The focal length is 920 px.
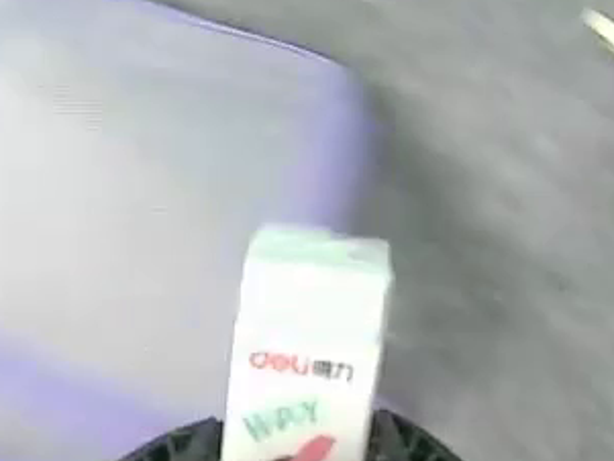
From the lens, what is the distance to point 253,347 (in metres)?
0.12

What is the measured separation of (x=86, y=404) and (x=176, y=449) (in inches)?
8.15

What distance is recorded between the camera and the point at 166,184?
0.33 m

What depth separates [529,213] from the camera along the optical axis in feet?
1.00

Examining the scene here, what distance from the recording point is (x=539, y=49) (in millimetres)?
314

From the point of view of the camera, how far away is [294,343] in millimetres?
117

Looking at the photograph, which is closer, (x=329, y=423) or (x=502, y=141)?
(x=329, y=423)

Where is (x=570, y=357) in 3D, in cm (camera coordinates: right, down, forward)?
(8.5, 4.1, 29.3)

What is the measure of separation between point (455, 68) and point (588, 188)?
0.202 ft

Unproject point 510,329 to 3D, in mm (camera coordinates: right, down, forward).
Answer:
(67, 32, 298)

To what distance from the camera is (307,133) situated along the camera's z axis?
32.4 centimetres

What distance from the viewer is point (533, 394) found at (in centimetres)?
29.3

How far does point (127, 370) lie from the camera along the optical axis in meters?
0.32

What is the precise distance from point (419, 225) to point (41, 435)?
0.15m

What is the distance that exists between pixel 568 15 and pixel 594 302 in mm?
98

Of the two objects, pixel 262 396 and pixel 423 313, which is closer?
pixel 262 396

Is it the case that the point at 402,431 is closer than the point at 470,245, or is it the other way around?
the point at 402,431

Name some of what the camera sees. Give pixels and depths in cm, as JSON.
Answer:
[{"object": "eraser", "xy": [300, 335], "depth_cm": 11.6}]
